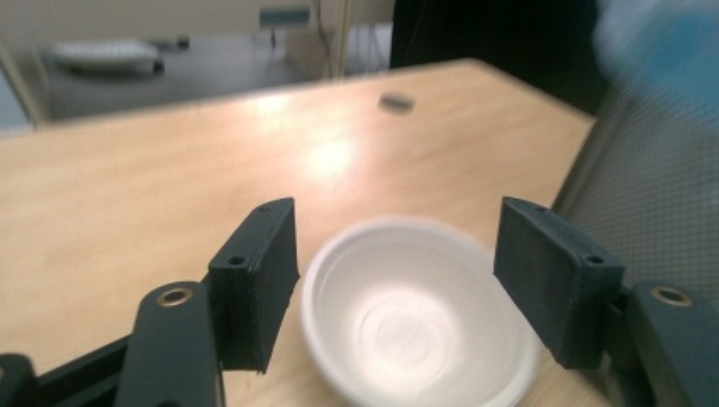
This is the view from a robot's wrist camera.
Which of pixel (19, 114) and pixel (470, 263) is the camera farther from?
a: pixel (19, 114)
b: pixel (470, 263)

a: pixel (19, 114)

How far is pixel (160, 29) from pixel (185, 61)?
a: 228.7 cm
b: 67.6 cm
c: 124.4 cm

b: 67.6 cm

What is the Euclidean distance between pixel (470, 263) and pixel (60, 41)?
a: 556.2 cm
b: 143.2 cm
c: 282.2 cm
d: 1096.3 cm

b: 143.2 cm

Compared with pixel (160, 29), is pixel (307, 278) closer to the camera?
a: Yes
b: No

a: Yes

